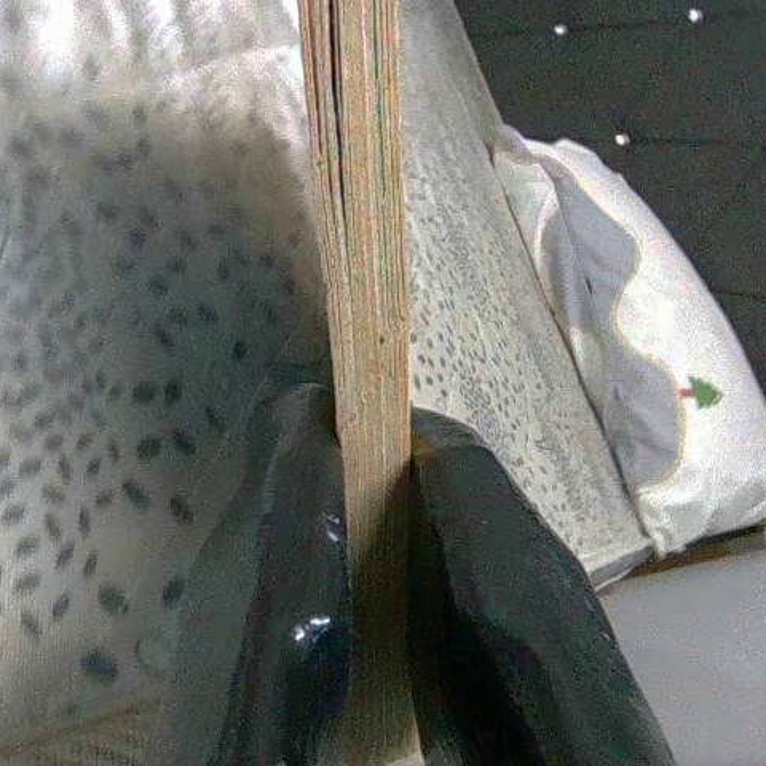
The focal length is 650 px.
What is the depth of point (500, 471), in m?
0.076
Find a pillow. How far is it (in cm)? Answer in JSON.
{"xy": [707, 463], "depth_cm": 79.0}
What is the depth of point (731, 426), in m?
0.814
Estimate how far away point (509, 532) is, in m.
0.067
